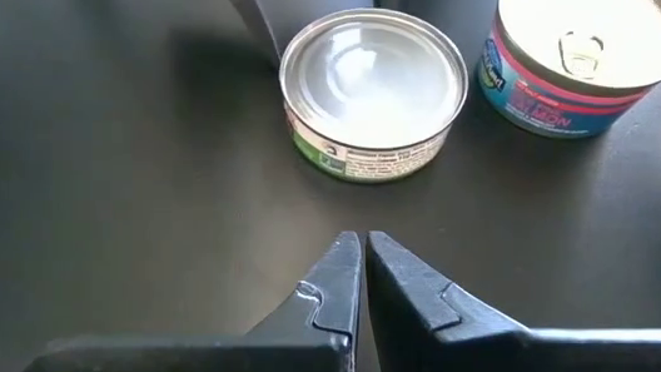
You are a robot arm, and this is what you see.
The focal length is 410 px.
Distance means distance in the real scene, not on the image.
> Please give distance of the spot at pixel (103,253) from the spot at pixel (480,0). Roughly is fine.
I get 27 cm.
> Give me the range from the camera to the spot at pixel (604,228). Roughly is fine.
19 cm or so.
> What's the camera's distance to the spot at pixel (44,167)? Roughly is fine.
Close to 20 cm.
